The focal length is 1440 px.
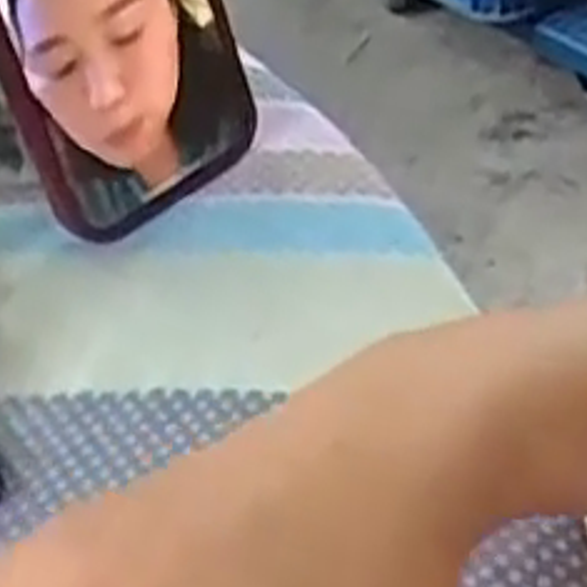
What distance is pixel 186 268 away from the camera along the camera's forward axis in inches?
16.98

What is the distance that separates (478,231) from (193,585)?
5.006 feet

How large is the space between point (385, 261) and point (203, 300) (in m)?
0.054

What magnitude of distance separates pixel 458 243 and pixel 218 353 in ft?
4.484

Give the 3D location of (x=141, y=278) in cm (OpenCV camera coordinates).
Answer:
(-4.5, -0.4, 42.6)

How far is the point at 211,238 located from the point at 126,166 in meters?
0.034

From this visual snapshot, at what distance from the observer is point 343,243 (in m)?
0.429

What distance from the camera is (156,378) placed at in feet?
1.288

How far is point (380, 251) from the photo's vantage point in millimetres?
425

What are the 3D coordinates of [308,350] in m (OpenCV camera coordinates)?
(0.004, 0.016, 0.398)

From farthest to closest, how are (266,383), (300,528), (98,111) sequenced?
(98,111), (266,383), (300,528)

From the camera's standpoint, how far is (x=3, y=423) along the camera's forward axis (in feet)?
1.268

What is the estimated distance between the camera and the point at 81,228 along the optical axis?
438 mm

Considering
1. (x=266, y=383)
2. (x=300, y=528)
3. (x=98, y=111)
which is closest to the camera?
(x=300, y=528)

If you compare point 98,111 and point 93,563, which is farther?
point 98,111

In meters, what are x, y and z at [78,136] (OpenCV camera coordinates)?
(-0.064, -0.046, 0.423)

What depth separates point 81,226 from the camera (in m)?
0.438

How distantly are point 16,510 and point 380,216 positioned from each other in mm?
142

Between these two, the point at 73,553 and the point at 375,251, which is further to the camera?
the point at 375,251

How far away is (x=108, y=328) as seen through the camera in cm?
41.0

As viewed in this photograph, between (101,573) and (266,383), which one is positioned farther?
(266,383)

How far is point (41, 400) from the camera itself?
393mm

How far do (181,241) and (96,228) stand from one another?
2.6 cm
